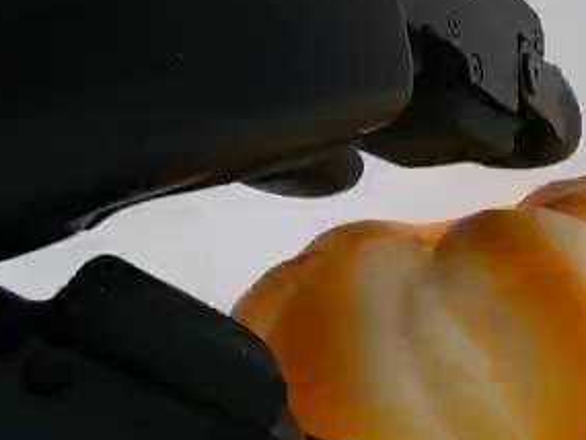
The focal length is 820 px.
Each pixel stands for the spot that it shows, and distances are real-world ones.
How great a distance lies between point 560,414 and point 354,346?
0.04m

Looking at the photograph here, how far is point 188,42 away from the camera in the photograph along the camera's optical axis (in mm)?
71

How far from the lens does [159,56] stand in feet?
0.23

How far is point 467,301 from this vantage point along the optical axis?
0.462 ft

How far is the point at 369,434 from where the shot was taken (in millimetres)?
136

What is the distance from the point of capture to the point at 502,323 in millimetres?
139

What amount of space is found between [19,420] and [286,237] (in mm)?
238

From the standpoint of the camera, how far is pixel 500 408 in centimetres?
13.6

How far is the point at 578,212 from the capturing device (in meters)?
0.15

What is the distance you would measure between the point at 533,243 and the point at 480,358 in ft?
0.08

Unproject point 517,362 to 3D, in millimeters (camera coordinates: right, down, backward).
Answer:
(39, 25, -138)

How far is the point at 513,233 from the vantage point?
0.14 m

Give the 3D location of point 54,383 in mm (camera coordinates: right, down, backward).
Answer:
(-23, 16, -81)

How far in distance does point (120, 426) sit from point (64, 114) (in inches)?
1.29

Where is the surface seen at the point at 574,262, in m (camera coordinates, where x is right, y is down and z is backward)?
(0.051, 0.007, -0.142)

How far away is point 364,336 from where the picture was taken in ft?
0.46
